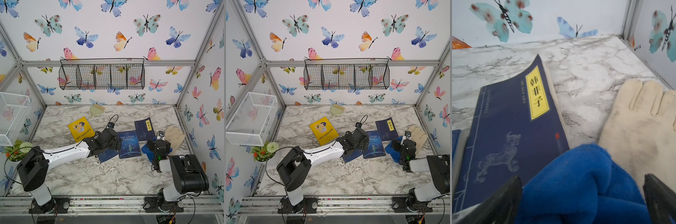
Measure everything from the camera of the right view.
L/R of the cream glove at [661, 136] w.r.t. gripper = right
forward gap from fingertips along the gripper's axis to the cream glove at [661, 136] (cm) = 7.5
